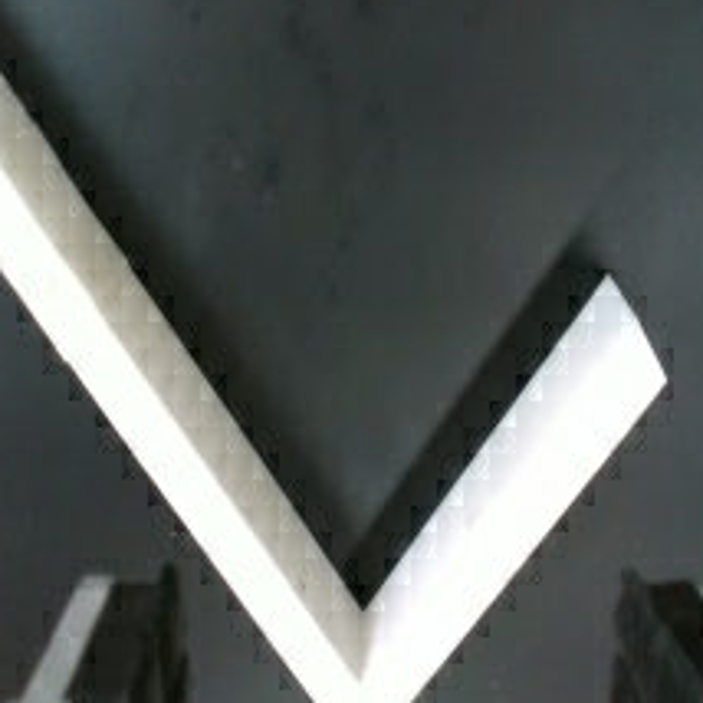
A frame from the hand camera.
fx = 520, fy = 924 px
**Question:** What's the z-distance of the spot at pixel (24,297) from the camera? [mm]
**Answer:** Estimated at 215 millimeters.

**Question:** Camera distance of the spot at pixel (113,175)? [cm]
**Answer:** Close to 23.1 centimeters.

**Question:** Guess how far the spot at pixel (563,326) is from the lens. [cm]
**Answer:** It's about 23.1 centimeters away.

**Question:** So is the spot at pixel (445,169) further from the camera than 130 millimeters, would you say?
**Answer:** Yes

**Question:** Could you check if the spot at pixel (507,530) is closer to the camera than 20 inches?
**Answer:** Yes

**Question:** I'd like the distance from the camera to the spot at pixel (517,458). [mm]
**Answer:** The spot at pixel (517,458) sits about 222 millimeters away.

